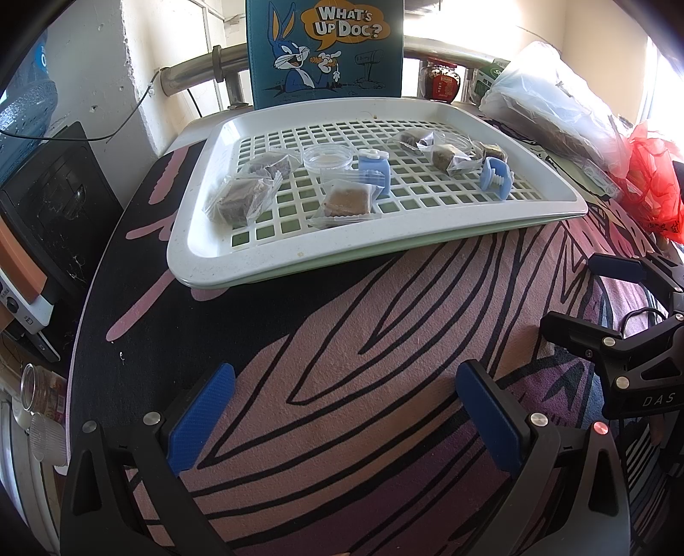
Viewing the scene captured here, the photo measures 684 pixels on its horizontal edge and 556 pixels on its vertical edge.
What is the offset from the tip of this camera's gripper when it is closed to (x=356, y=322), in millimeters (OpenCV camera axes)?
(6, -17, -3)

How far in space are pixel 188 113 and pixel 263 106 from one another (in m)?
0.257

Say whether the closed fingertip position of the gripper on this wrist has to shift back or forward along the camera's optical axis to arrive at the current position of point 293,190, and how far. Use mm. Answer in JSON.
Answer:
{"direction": "forward", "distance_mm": 44}

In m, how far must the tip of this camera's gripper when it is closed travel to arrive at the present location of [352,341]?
0.013

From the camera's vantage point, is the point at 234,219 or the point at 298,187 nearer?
the point at 234,219

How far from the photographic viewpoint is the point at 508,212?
0.402 ft

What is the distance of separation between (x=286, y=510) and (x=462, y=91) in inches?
30.04

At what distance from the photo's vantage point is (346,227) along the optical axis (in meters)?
0.112

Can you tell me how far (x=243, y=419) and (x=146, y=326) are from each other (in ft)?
0.275

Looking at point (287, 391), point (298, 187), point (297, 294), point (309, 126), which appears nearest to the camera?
point (287, 391)

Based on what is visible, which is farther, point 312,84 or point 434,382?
point 312,84

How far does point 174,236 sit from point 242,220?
0.048 meters

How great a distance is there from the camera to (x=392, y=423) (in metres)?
0.098

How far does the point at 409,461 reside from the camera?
8.8 centimetres

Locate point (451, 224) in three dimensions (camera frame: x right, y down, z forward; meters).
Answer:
(0.050, -0.029, 0.113)

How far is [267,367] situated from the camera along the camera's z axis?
0.373ft

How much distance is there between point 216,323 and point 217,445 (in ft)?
0.207

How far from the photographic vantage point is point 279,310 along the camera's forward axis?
132mm

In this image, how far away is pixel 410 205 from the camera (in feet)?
0.538

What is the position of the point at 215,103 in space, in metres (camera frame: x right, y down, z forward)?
(-0.440, -0.629, 0.658)

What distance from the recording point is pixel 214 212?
0.480 ft

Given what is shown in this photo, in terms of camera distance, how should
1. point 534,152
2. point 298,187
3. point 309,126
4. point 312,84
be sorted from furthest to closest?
point 312,84 > point 534,152 > point 309,126 > point 298,187

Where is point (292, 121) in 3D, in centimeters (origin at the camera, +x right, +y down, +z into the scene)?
(-5.9, -19.1, 25.7)

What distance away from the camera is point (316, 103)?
252 millimetres

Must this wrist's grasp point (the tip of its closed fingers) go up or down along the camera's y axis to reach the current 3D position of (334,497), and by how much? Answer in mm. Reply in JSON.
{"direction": "down", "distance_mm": 49}

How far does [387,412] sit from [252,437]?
59mm

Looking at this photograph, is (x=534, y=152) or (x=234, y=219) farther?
(x=534, y=152)
